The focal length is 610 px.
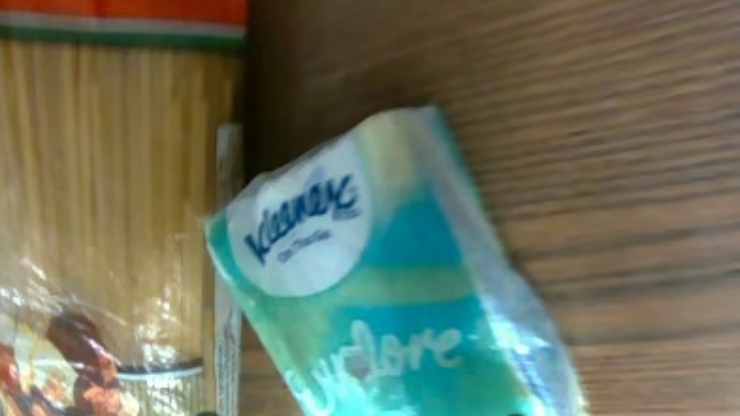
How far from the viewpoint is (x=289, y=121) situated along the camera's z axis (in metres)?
0.150

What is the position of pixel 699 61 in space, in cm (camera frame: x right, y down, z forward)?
(6.1, -2.7, 11.4)

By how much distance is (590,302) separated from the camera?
0.131m

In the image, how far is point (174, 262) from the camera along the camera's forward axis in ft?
0.455

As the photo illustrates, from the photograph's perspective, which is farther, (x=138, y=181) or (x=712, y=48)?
(x=138, y=181)

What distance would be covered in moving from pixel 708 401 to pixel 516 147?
65 mm

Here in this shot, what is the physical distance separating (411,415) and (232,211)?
54 millimetres

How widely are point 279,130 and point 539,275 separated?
71 millimetres

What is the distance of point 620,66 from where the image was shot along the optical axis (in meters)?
0.119

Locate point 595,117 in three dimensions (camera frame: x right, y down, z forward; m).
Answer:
(0.045, -0.018, 0.123)

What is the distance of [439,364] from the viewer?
0.114 m

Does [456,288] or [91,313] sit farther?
[91,313]

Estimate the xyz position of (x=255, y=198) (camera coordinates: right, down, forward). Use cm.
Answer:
(-2.3, -0.2, 12.1)

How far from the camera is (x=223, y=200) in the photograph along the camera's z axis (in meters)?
0.141

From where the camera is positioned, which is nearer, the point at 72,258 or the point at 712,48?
the point at 712,48

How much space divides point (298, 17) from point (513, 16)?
0.050 metres

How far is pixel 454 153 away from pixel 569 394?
5.8 cm

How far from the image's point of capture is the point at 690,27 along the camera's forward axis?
11.3 centimetres

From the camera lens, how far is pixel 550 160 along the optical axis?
128 millimetres

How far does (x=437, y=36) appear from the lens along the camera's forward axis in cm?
13.2

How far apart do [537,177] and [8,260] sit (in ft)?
0.400
